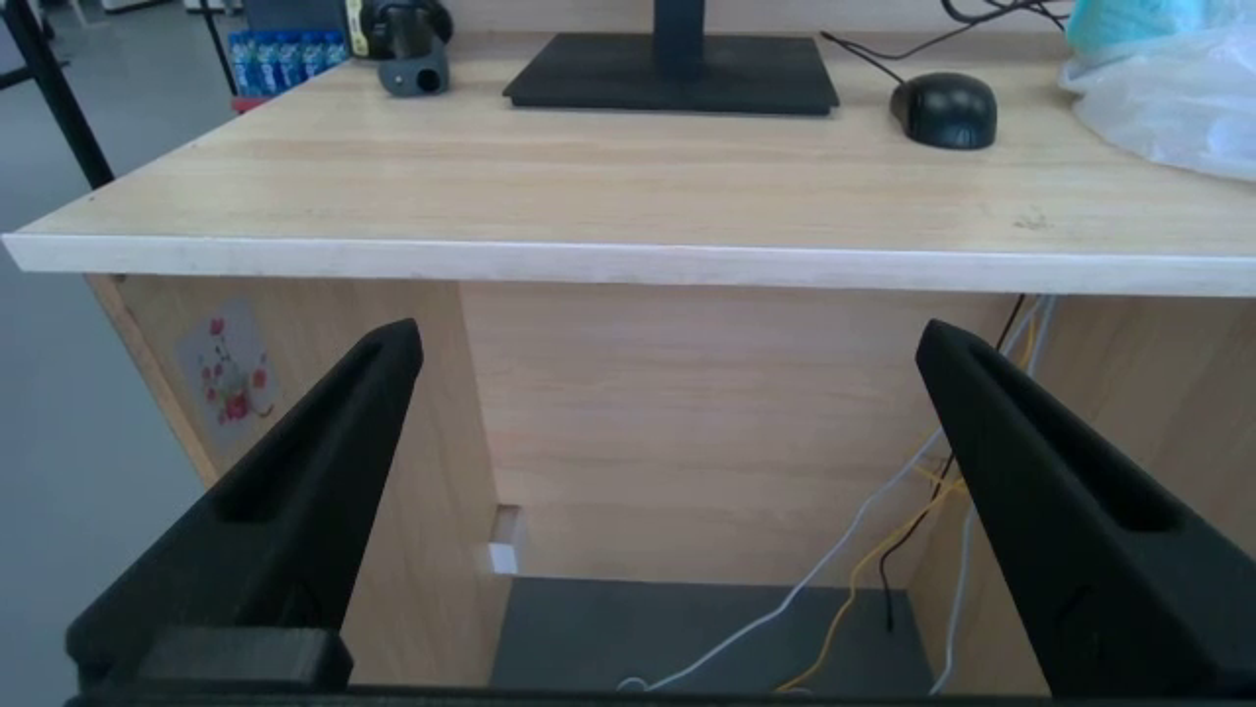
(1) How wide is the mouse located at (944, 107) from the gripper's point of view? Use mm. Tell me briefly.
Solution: A gripper closing on the mouse located at (944, 107) needs an opening of about 61 mm.
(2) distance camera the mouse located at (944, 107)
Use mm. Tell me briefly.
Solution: The estimated depth of the mouse located at (944, 107) from the camera is 373 mm.
